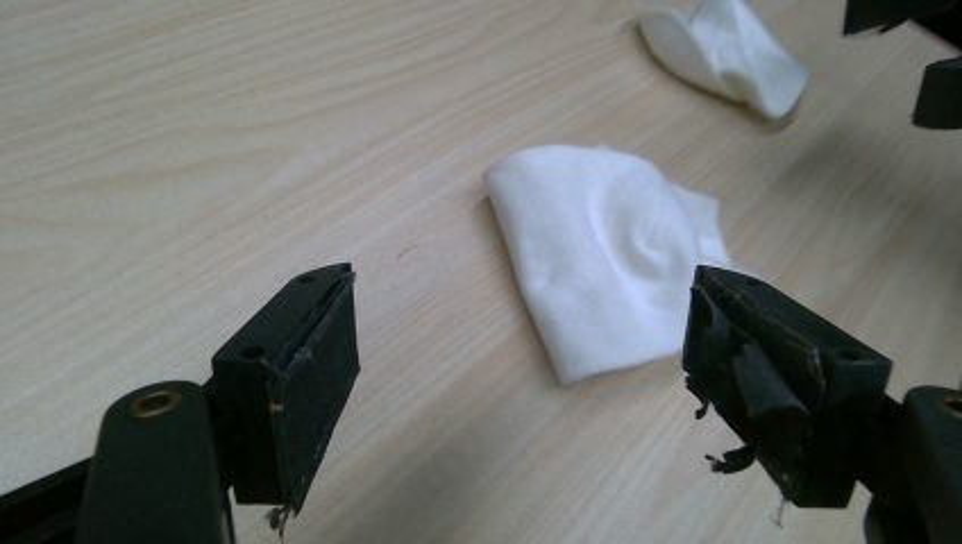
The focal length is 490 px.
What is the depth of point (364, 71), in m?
0.21
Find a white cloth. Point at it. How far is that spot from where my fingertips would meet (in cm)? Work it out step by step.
Where the fingertips would meet: pixel (523, 304), depth ≈ 11.4 cm
White cloth: pixel (609, 232), depth ≈ 17.2 cm
Forward = object depth - fingertip depth = 17.2 - 11.4 = 5.8 cm
Right of the fingertips ≈ 3.5 cm
Down from the fingertips ≈ -2.1 cm
Straight-line distance = sqrt(forward^2 + right^2 + down^2) = sqrt(5.8^2 + 3.5^2 + (-2.1)^2) = 7.1 cm
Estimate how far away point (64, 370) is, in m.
0.12
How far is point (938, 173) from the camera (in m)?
0.29
